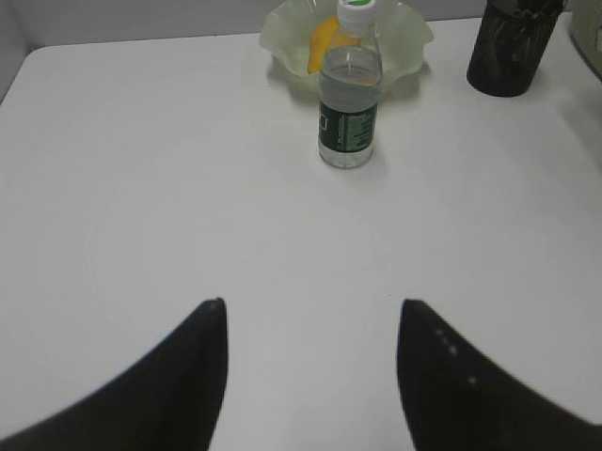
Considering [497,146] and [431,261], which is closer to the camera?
[431,261]

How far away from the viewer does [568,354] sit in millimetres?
357

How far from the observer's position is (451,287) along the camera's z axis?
39.7cm

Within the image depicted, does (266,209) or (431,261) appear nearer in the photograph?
(431,261)

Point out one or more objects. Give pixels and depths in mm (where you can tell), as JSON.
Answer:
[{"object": "water bottle", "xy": [348, 104]}, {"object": "plate", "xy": [282, 38], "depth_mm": 604}, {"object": "pen holder", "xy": [507, 57], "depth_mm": 540}]

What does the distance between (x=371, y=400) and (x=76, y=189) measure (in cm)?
35.1

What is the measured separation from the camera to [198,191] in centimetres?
47.3

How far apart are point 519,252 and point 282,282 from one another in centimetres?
21.5

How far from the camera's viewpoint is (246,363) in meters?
0.355

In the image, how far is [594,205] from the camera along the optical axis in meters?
0.457

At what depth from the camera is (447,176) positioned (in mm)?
484

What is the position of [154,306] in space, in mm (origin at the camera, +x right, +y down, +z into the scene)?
(-122, 82, 387)

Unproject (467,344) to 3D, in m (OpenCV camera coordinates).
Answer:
(0.034, 0.027, 0.094)

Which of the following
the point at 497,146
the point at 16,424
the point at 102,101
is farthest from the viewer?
the point at 102,101

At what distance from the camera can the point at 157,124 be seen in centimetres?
54.3

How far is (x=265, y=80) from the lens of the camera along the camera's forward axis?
1.967 ft

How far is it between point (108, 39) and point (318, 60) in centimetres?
31.6

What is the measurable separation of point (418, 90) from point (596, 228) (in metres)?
0.257
